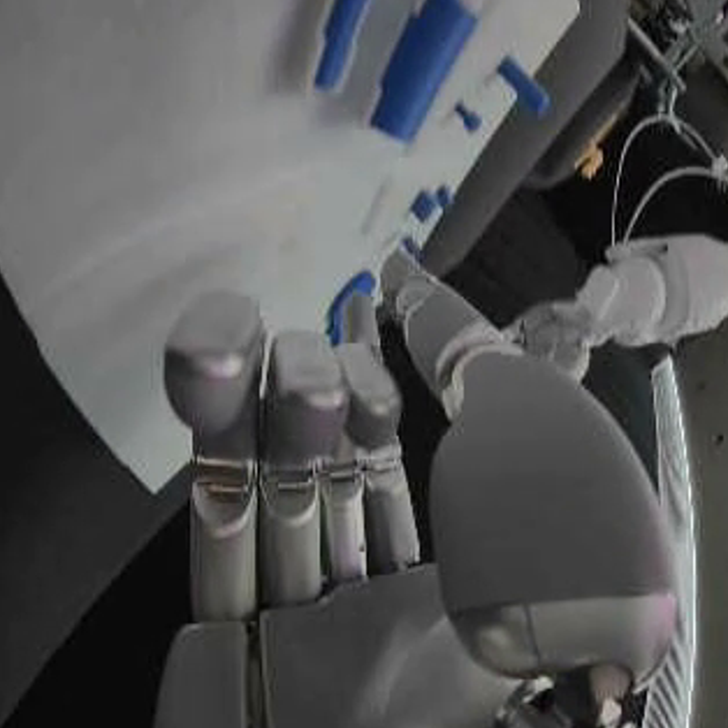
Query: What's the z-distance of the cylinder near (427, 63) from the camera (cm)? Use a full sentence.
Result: The camera is separated from the cylinder near (427, 63) by 10.7cm.
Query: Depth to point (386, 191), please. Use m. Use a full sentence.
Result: In camera coordinates, point (386, 191) has a depth of 0.230m.
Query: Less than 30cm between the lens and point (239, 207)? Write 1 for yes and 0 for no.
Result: 1
